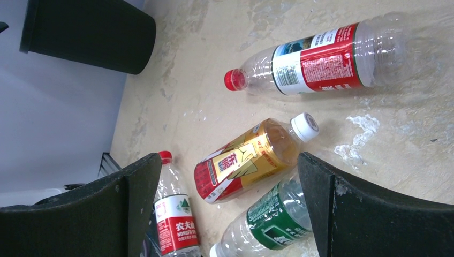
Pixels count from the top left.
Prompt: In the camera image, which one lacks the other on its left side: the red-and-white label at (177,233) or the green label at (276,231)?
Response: the red-and-white label

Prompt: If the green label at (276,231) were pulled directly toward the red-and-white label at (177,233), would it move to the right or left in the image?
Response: left

